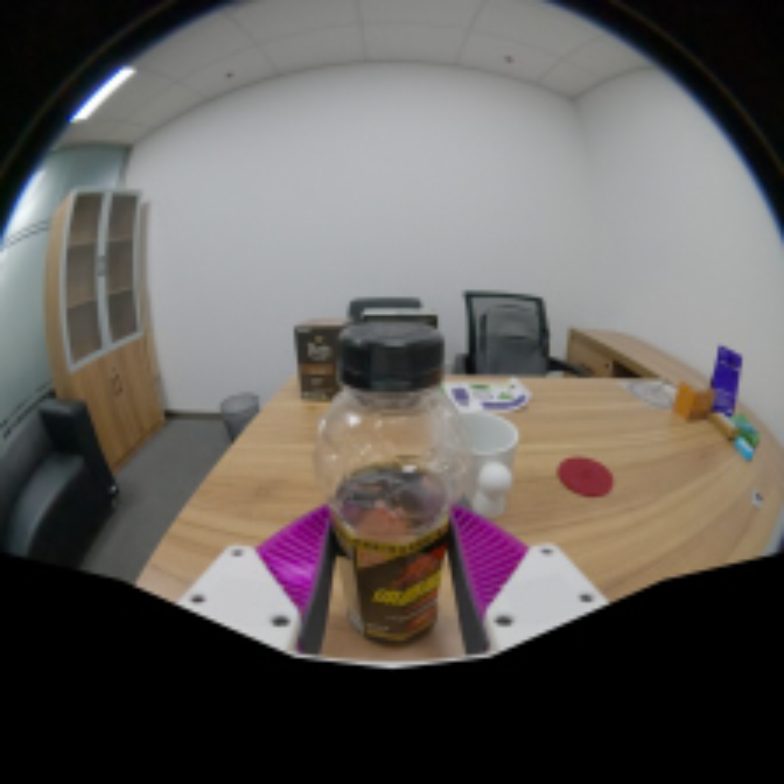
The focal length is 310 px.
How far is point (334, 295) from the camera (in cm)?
167.3
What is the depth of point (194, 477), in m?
1.369
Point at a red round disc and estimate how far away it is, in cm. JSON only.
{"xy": [582, 474], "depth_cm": 35.7}
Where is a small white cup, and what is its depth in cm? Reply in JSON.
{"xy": [491, 439], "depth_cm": 33.7}
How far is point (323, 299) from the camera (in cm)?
168.1
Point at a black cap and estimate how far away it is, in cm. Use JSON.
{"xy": [372, 355], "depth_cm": 9.3}
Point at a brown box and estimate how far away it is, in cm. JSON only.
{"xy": [316, 337], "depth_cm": 54.7}
